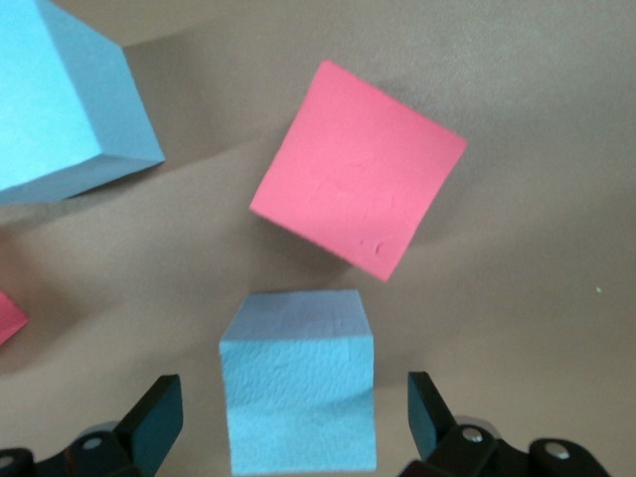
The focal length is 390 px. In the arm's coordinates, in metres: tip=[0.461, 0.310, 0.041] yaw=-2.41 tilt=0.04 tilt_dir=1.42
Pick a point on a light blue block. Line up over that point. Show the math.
Light blue block: pixel (296, 350)
Going straight down, the gripper lands at: (295, 380)
Error right in the picture ~ 0.002 m
Error up in the picture ~ 0.019 m
Picture right, in the arm's axes = (cos(yaw), sin(yaw)) = (cos(-2.41), sin(-2.41)) = (-0.744, -0.668)
Picture up, in the arm's axes = (-sin(yaw), cos(yaw)) = (0.668, -0.744)
Move = error right * picture right + error up * picture up = 0.002 * (-0.744, -0.668) + 0.019 * (0.668, -0.744) = (0.011, -0.015) m
New position = tip + move = (0.461, 0.310) + (0.011, -0.015) = (0.472, 0.295) m
Length of the move = sqrt(0.011**2 + (-0.015)**2) = 0.019 m
Lined up before moving (within 0.02 m)? 0.019 < 0.02, so yes
